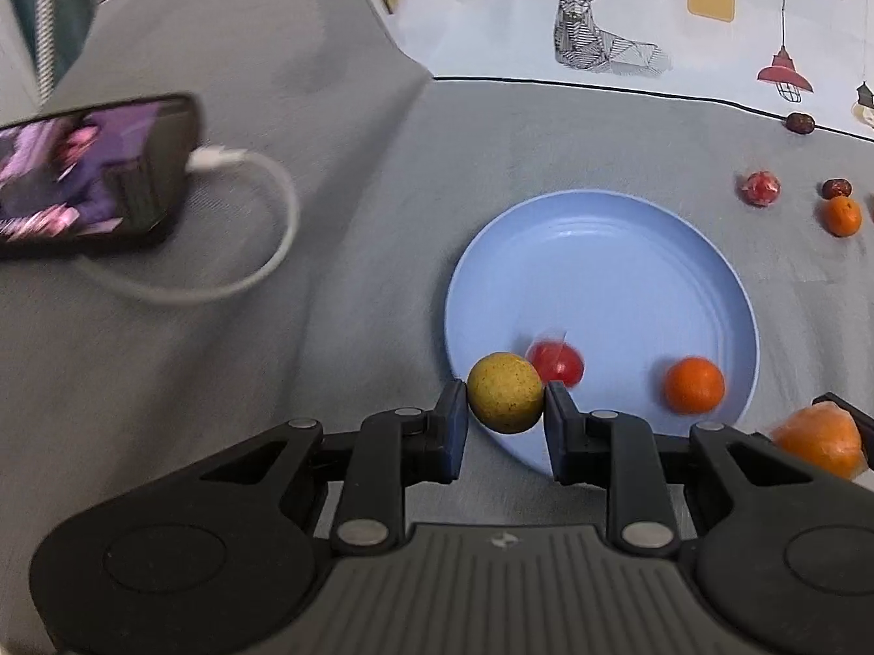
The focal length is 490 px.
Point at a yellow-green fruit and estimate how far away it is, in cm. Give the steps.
Location: (505, 387)
Edge pixels: (504, 352), (504, 433)
Apparent size = 433 − 352 = 81 px
Real size ≈ 2.4 cm
Depth = focal length × real size / apparent size = 490 × 2.4 / 81 = 14.5 cm
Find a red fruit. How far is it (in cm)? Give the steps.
Location: (555, 361)
Edge pixels: (542, 341), (573, 386)
Apparent size = √((573 − 542)² + (386 − 341)²) = 55 px
Real size ≈ 3.2 cm
Depth = focal length × real size / apparent size = 490 × 3.2 / 55 = 28.5 cm
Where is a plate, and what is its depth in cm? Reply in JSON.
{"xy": [613, 270], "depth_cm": 32.1}
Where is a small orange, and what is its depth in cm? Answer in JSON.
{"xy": [693, 387], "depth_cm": 26.2}
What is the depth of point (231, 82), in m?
0.199
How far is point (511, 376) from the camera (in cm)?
14.0
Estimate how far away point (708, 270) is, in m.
0.314
